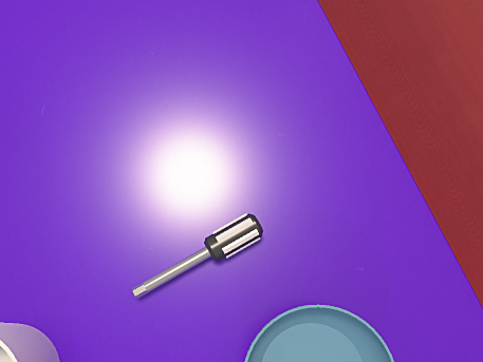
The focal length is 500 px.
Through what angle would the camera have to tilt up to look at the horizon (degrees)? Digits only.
78
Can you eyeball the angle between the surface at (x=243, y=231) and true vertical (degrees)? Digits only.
83
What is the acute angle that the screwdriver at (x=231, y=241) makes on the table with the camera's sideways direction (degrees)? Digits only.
30
